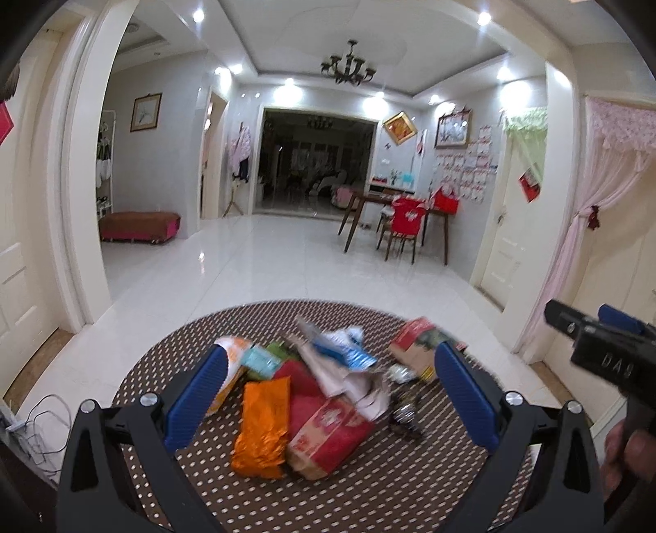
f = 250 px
Q: Say which is nearer to the lens: the blue-and-white wrapper @ (345, 353) or the red paper bag @ (332, 435).
A: The red paper bag.
Q: Which one is closer to the lens, the orange foil pouch @ (263, 427) or the surface at (208, 326), in this image?
A: The orange foil pouch @ (263, 427).
Q: I'm trying to figure out how much farther back the surface at (409, 92) is than the surface at (543, 306). Any idea (centimeters)?
A: 220 cm.
Q: please estimate depth for the surface at (221, 285)
Give it in centimeters.
A: 200 cm.
Q: Estimate the camera's range to the surface at (317, 258). Give it in centimeters.
A: 289 cm.
Q: Tell me the distance between the orange foil pouch @ (263, 427) and the surface at (543, 306). Give it in centimeters.
A: 198 cm.
Q: The surface at (187, 138): less than 140 cm from camera? Reply YES or NO.
A: NO.
Q: Distance from the red paper bag @ (332, 435) to the surface at (317, 258) (centimeters)?
A: 270 cm.
